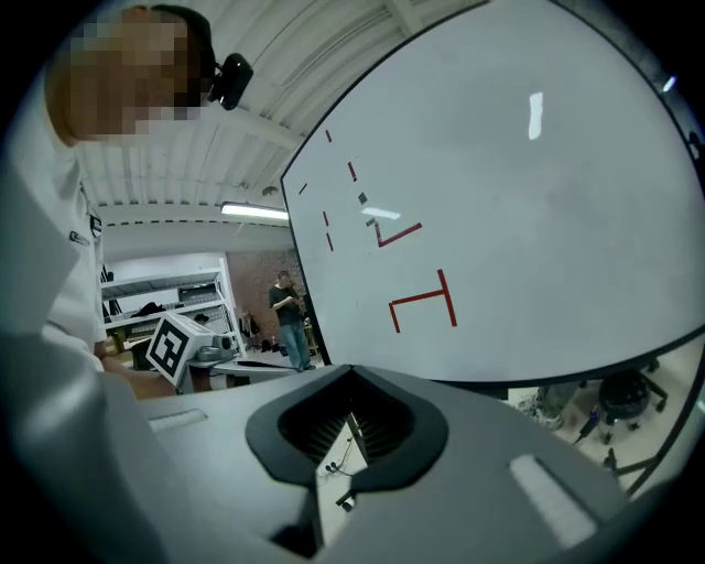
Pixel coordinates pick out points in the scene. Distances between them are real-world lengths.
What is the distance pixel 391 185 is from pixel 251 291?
585.9 cm

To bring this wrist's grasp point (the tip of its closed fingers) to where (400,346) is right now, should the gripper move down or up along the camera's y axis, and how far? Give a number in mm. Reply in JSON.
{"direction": "down", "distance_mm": 115}

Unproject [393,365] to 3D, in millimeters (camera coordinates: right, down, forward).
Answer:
(113, 234, 435)

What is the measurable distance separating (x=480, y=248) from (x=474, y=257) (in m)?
0.020

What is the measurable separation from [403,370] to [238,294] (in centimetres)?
654.8

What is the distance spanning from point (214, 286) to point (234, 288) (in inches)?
148.43

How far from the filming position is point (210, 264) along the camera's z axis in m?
3.818

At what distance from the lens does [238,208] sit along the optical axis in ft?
5.675

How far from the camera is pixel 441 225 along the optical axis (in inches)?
11.71

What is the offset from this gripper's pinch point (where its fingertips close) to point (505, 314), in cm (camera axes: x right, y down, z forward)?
(28.4, 0.6, 13.4)

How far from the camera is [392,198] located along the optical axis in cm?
35.6

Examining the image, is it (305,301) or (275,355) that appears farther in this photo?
(275,355)

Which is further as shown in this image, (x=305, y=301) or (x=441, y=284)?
(x=305, y=301)

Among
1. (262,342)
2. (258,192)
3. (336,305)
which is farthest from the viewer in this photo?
(262,342)

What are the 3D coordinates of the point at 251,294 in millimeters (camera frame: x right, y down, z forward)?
(-3415, 406, 5040)

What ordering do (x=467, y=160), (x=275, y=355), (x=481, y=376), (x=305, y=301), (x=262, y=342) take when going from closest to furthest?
1. (x=467, y=160)
2. (x=481, y=376)
3. (x=305, y=301)
4. (x=275, y=355)
5. (x=262, y=342)

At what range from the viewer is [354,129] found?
0.383m

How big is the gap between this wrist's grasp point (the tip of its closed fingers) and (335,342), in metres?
0.532

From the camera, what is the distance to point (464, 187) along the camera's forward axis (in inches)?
9.91

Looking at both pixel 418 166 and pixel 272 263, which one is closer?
pixel 418 166

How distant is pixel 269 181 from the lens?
2016mm

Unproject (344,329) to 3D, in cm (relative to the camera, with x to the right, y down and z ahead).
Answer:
(-3.3, 16.3, 55.7)

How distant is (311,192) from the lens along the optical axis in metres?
0.558

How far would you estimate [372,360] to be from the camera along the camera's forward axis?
19.17 inches

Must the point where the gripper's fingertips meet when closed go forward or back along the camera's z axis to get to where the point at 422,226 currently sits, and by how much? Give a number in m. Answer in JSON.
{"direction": "forward", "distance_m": 0.218}

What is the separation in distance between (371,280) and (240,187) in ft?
8.496

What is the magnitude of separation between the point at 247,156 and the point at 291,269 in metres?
2.713
